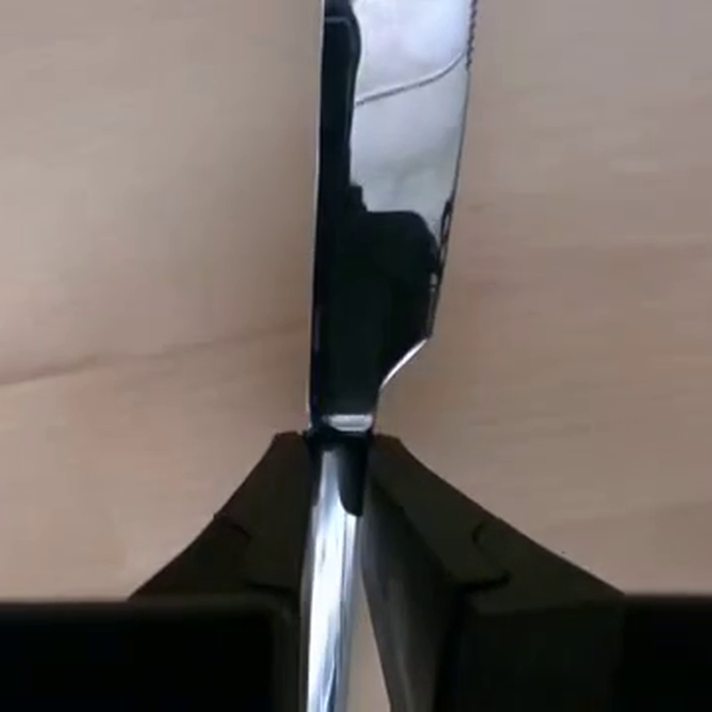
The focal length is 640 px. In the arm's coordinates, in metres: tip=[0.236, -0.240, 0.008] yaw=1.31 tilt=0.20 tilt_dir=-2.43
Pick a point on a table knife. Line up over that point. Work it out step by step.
Table knife: pixel (392, 198)
Where the gripper would land: (342, 436)
Error right in the image ≈ 0.007 m
Error up in the image ≈ 0.043 m
Image right, in the arm's axes = (cos(yaw), sin(yaw)) = (cos(1.31), sin(1.31)) = (0.258, 0.966)
Image up, in the arm's axes = (-sin(yaw), cos(yaw)) = (-0.966, 0.258)
Move = error right × image right + error up × image up = 0.007 × (0.258, 0.966) + 0.043 × (-0.966, 0.258) = (-0.040, 0.018) m
Goal = tip + move = (0.236, -0.240) + (-0.040, 0.018) = (0.196, -0.222) m
Distance to move = √((-0.040)² + 0.018²) = 0.044 m
Already lined up (within 0.02 m)? 0.044 ≥ 0.02, so no
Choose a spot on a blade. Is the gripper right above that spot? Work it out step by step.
Blade: pixel (333, 440)
Where the gripper would land: (342, 436)
Error right in the image ≈ 0.000 m
Error up in the image ≈ 0.007 m
Image right, in the arm's axes = (cos(yaw), sin(yaw)) = (cos(1.31), sin(1.31)) = (0.258, 0.966)
Image up, in the arm's axes = (-sin(yaw), cos(yaw)) = (-0.966, 0.258)
Move = error right × image right + error up × image up = 0.000 × (0.258, 0.966) + 0.007 × (-0.966, 0.258) = (-0.007, 0.002) m
Goal = tip + move = (0.236, -0.240) + (-0.007, 0.002) = (0.229, -0.238) m
Distance to move = √((-0.007)² + 0.002²) = 0.007 m
Lined up (within 0.02 m)? 0.007 < 0.02, so yes
